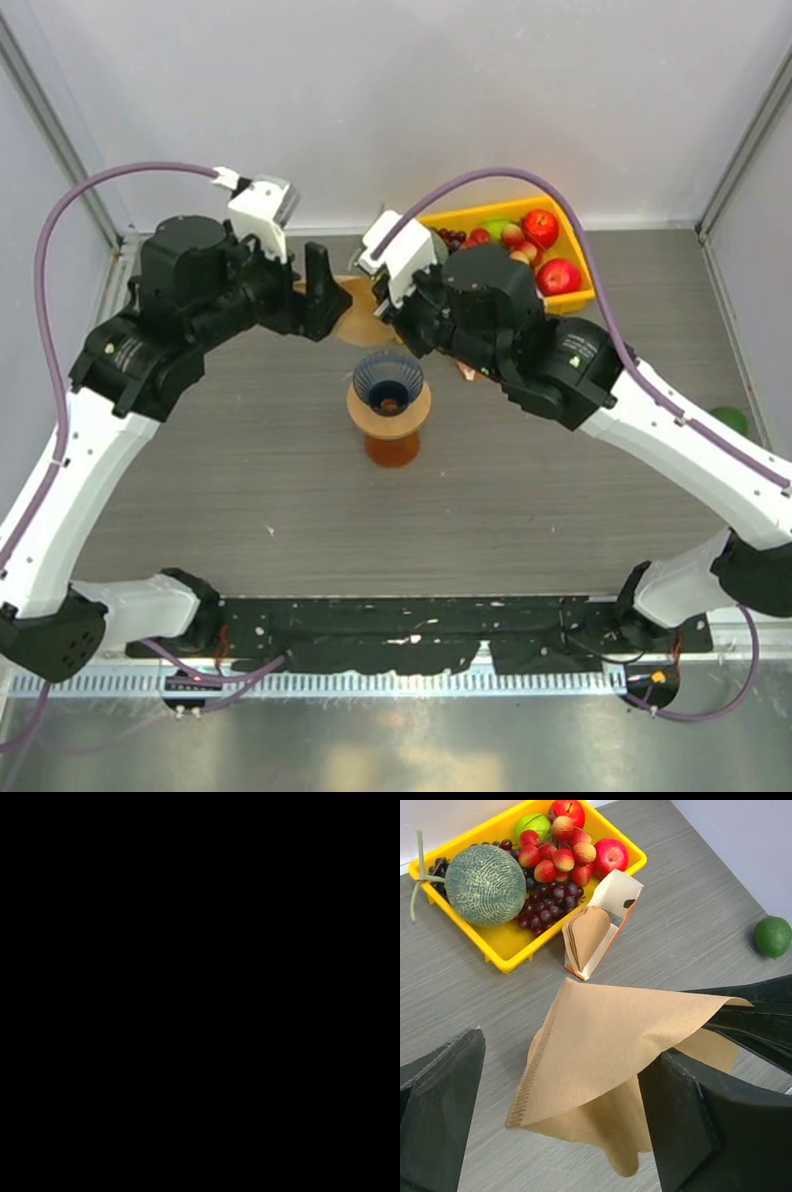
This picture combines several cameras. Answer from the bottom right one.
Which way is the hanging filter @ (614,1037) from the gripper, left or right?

To center on the hanging filter @ (614,1037), the arm must translate right.

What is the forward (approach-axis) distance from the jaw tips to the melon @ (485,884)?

To be level with the melon @ (485,884), the gripper must still advance 321 millimeters.

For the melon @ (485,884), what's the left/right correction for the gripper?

Lining my fingers up with the melon @ (485,884) takes a sideways move of 105 millimeters left.

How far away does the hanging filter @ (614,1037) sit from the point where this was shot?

By my estimate, the hanging filter @ (614,1037) is 131 millimeters from the camera.

